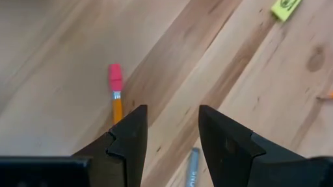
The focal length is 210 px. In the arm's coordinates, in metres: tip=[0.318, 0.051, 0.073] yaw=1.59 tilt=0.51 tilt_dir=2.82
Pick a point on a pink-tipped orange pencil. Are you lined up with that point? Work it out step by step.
Pink-tipped orange pencil: at (116, 93)
Going straight down, the gripper lands at: (151, 111)
Gap right in the image ≈ -0.033 m
Gap up in the image ≈ 0.017 m
Image right, in the arm's axes = (cos(yaw), sin(yaw)) = (cos(1.59), sin(1.59)) = (-0.019, 1.000)
Image up, in the arm's axes = (-sin(yaw), cos(yaw)) = (-1.000, -0.019)
Move = gap right × image right + gap up × image up = -0.033 × (-0.019, 1.000) + 0.017 × (-1.000, -0.019) = (-0.016, -0.033) m
New position = tip + move = (0.318, 0.051) + (-0.016, -0.033) = (0.302, 0.018) m
Length of the move = √((-0.016)² + (-0.033)²) = 0.037 m
Lined up (within 0.02 m)? 0.037 ≥ 0.02, so no
